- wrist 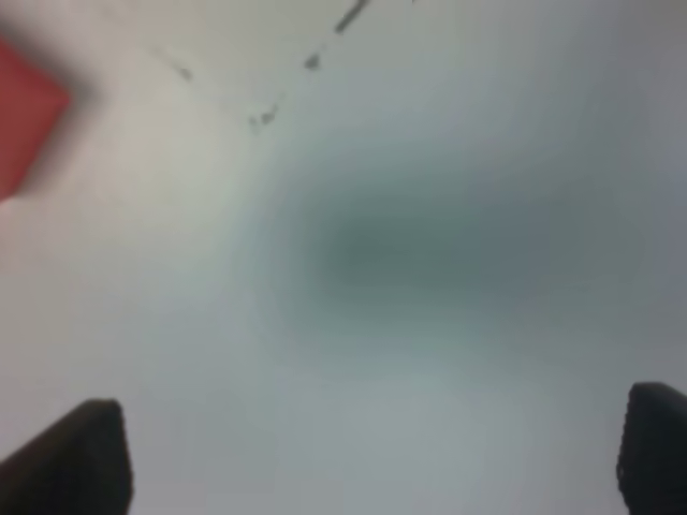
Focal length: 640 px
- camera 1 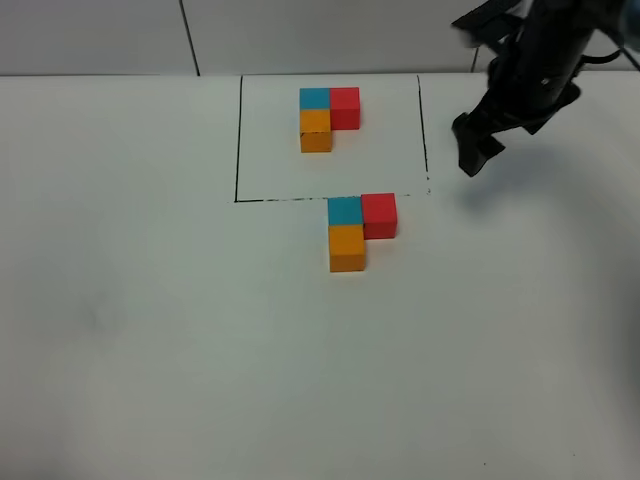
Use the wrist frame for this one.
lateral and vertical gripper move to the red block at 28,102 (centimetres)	9.6 left / 4.4 up
